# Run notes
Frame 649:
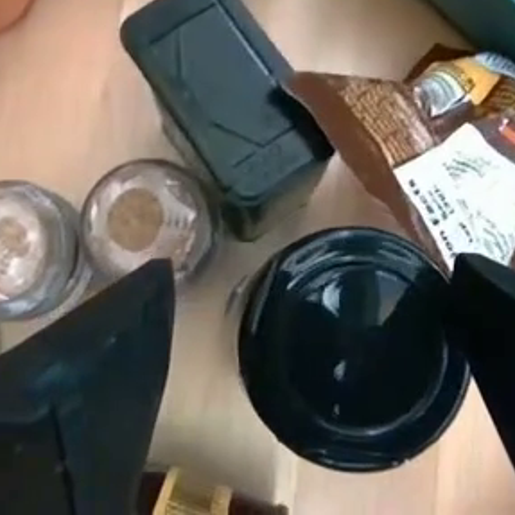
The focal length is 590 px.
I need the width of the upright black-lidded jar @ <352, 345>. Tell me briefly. Around 1.5in across.
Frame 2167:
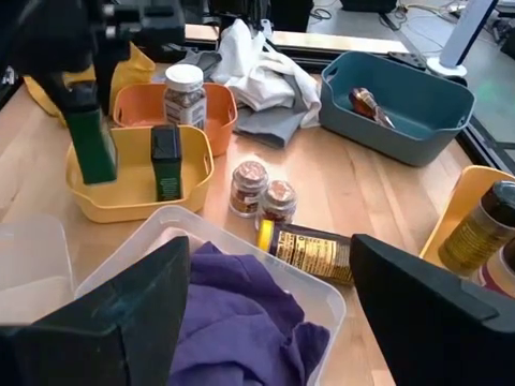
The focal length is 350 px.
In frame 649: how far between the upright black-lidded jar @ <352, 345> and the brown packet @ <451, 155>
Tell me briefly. The distance is about 3.2in.
